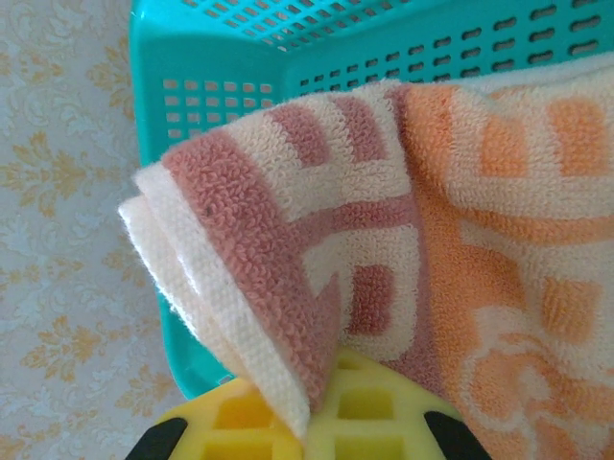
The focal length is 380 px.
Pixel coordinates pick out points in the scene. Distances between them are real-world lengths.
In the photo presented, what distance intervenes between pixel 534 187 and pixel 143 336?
1.127ft

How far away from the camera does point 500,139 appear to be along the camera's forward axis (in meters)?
0.093

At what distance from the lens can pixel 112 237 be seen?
0.307 meters

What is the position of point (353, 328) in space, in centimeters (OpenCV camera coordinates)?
(1.3, 2.5, 9.6)

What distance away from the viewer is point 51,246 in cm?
27.9

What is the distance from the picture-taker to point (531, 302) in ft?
0.354

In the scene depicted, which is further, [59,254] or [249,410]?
[59,254]

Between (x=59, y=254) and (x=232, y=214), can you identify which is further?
(x=59, y=254)

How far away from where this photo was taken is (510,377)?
11.3cm

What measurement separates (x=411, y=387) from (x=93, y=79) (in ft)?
0.978

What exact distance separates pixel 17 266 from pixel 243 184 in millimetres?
281

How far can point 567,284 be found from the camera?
103mm

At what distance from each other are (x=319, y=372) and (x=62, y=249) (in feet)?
0.936

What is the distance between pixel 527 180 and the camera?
3.71 inches

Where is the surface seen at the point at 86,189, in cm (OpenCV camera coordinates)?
(-16.4, -3.2, 28.5)

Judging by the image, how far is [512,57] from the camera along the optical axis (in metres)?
0.171

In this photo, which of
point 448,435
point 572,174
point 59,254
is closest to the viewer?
point 448,435

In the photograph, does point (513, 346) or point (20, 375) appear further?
point (20, 375)

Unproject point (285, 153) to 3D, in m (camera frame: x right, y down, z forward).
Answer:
(-0.003, -0.015, 0.072)

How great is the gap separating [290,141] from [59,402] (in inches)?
13.75

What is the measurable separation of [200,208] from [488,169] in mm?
72

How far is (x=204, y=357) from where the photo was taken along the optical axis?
0.265m

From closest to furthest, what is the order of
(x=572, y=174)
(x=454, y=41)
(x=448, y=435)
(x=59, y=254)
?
(x=448, y=435), (x=572, y=174), (x=454, y=41), (x=59, y=254)
